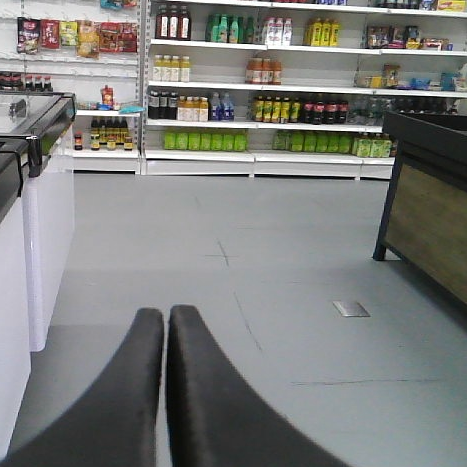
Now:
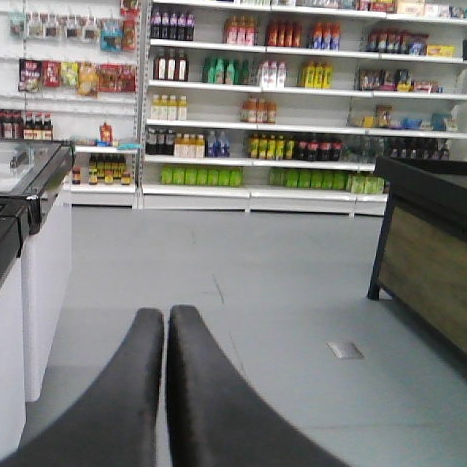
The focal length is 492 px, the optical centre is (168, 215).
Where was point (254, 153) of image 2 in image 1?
[259, 116]
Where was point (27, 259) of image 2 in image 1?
[28, 203]
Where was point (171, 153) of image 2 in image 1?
[174, 117]
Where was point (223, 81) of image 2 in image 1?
[227, 39]
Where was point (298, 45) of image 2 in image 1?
[305, 0]
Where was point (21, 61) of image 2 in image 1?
[19, 20]
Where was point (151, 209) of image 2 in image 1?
[154, 175]
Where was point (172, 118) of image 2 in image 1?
[175, 79]
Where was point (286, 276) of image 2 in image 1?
[291, 237]
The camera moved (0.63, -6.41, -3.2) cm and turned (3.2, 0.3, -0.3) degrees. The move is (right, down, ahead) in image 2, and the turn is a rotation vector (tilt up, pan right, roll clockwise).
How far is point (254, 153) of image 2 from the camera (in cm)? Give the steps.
In image 1: (259, 116)
Lens distortion: small
With the camera's turn undone = (259, 116) rotated by (-3.2, -0.3, 0.3) degrees = (256, 145)
Shift in y = 145 − 153 = -8 px, too small to triangulate
Depth by eye ≈ 408.5 cm
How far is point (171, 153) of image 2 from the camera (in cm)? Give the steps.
In image 1: (174, 117)
Lens distortion: small
With the camera's turn undone = (174, 117) rotated by (-3.2, -0.3, 0.3) degrees = (172, 145)
Shift in y = 145 − 153 = -8 px, too small to triangulate
Depth by eye ≈ 401.2 cm
